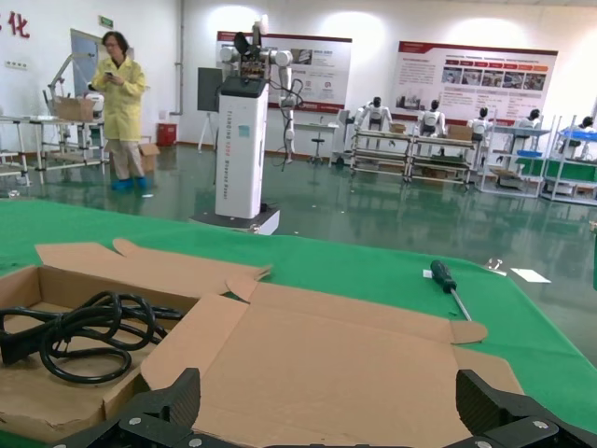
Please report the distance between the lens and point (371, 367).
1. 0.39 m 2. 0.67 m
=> 1. 0.39 m
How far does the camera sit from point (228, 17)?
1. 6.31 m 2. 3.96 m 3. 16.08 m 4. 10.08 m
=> 1. 6.31 m
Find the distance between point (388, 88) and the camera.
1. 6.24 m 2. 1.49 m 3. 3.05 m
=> 1. 6.24 m
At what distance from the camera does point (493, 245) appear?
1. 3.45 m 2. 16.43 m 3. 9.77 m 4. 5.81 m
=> 1. 3.45 m
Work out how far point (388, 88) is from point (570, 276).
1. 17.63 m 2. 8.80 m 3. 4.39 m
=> 3. 4.39 m
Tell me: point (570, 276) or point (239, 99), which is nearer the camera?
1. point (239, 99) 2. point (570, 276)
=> 1. point (239, 99)
